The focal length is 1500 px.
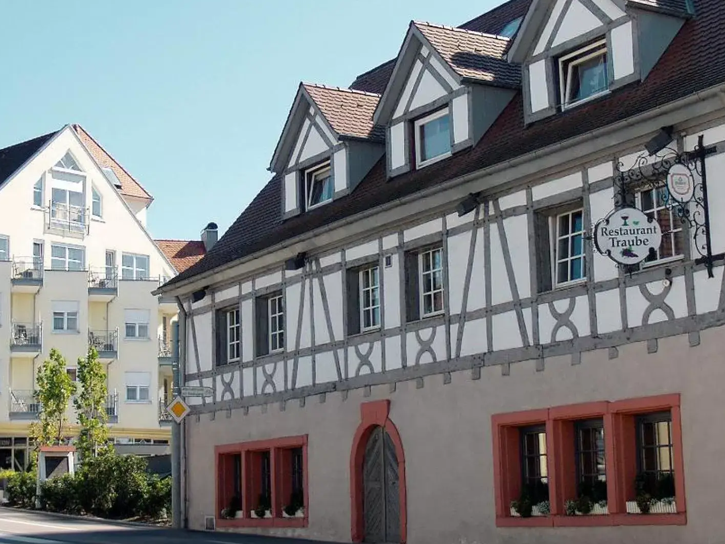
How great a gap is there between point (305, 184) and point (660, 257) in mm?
11019

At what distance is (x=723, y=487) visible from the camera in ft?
59.0

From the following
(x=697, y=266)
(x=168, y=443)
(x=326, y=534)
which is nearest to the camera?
(x=697, y=266)

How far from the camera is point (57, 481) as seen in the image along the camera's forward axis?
3585cm

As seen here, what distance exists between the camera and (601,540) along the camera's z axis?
65.3ft

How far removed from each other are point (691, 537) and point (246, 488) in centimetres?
1261

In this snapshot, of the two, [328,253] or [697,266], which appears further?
[328,253]

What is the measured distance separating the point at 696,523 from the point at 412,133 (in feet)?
31.2

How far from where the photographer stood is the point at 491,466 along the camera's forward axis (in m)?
22.1

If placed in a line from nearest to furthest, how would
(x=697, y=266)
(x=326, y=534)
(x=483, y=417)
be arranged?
(x=697, y=266) → (x=483, y=417) → (x=326, y=534)

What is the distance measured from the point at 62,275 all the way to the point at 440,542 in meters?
37.9

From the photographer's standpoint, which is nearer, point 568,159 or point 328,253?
point 568,159

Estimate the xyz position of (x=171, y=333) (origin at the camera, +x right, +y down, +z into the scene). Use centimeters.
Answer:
(-814, 260, 6410)

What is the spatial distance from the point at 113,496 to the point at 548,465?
1569 cm

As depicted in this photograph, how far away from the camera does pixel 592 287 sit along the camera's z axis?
20.2 m

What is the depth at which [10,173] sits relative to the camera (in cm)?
5875

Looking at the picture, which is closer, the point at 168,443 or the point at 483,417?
the point at 483,417

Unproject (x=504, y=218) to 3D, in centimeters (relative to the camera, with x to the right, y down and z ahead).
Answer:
(209, -79, 2202)

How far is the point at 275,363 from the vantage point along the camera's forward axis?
28.4 meters

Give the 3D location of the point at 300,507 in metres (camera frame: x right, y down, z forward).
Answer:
(-1.13, 4.28, 27.55)

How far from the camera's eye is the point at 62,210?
2381 inches

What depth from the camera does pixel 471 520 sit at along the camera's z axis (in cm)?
2259

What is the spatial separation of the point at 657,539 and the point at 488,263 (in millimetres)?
5211
